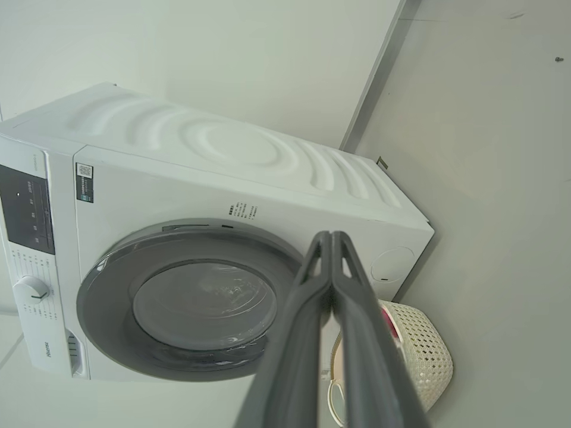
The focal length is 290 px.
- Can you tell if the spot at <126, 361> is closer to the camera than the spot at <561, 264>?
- no
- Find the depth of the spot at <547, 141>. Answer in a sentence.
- In camera coordinates, the spot at <547, 141> has a depth of 43.2cm.
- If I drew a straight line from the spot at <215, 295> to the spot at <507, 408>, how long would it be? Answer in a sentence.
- The actual distance between the spot at <215, 295> and the spot at <507, 408> is close to 57.2cm.
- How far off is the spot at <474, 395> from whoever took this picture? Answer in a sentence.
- From the viewpoint of this photo, the spot at <474, 395> is 46.0cm away.
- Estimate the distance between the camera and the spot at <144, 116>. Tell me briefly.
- The spot at <144, 116> lies at roughly 57.1cm from the camera.
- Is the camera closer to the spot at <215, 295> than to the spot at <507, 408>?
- no
